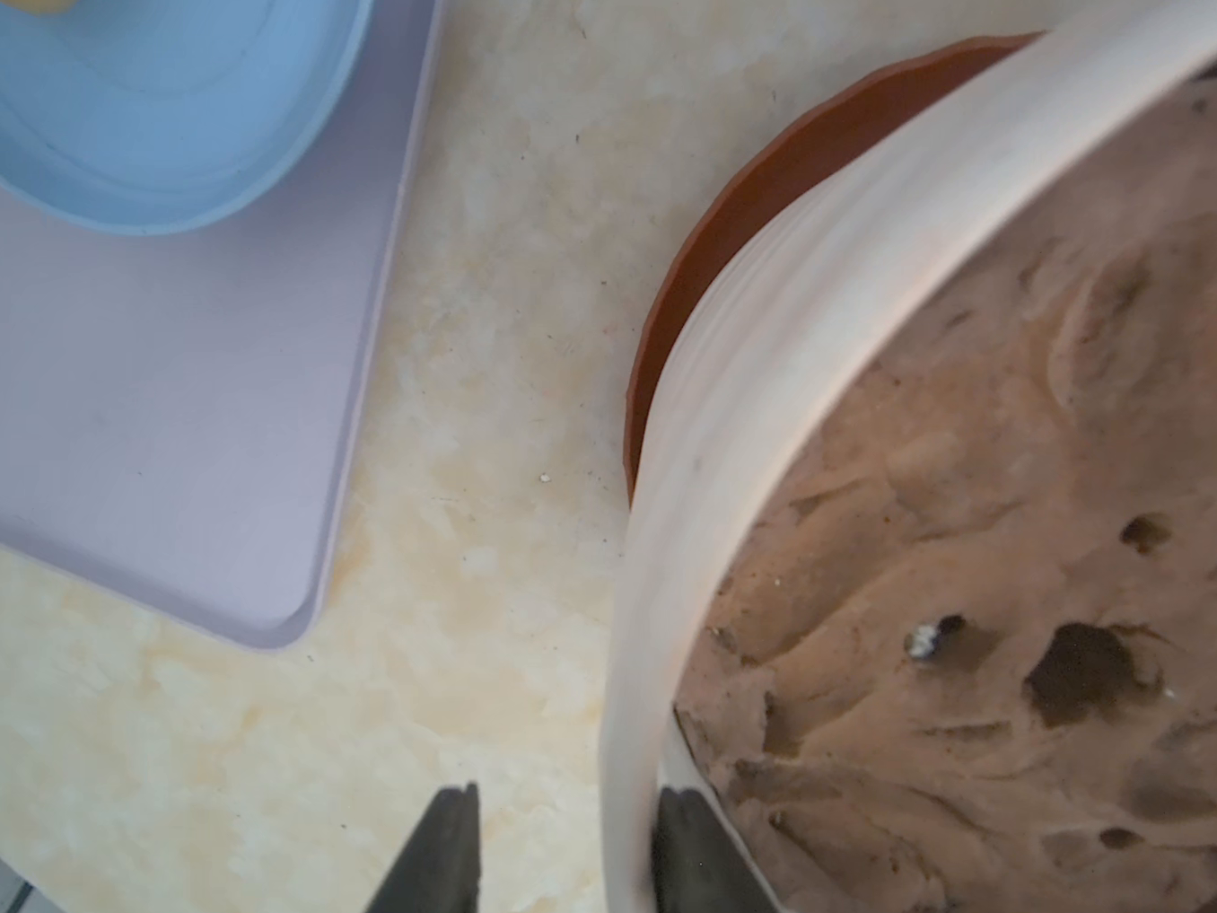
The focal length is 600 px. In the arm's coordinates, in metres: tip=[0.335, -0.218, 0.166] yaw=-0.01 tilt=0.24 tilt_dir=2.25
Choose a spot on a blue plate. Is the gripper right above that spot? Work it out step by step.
Blue plate: pixel (142, 107)
Going straight down, the gripper lands at: (602, 480)
Gap right in the image ~ -0.161 m
Gap up in the image ~ 0.126 m
Image right, in the arm's axes = (cos(yaw), sin(yaw)) = (cos(-0.01), sin(-0.01)) = (1.000, -0.010)
Image up, in the arm's axes = (-sin(yaw), cos(yaw)) = (0.010, 1.000)
Move = gap right * image right + gap up * image up = -0.161 * (1.000, -0.010) + 0.126 * (0.010, 1.000) = (-0.160, 0.128) m
Goal = tip + move = (0.335, -0.218) + (-0.160, 0.128) = (0.175, -0.090) m
Length of the move = sqrt((-0.160)**2 + 0.128**2) = 0.205 m
Lined up (within 0.02 m)? 0.205 >= 0.02, so no
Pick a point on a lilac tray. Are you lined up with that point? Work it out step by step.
Lilac tray: pixel (82, 391)
Going straight down, the gripper lands at: (602, 480)
Gap right in the image ~ -0.220 m
Gap up in the image ~ 0.029 m
Image right, in the arm's axes = (cos(yaw), sin(yaw)) = (cos(-0.01), sin(-0.01)) = (1.000, -0.010)
Image up, in the arm's axes = (-sin(yaw), cos(yaw)) = (0.010, 1.000)
Move = gap right * image right + gap up * image up = -0.220 * (1.000, -0.010) + 0.029 * (0.010, 1.000) = (-0.220, 0.031) m
Goal = tip + move = (0.335, -0.218) + (-0.220, 0.031) = (0.115, -0.187) m
Length of the move = sqrt((-0.220)**2 + 0.031**2) = 0.222 m
Lined up (within 0.02 m)? 0.222 >= 0.02, so no
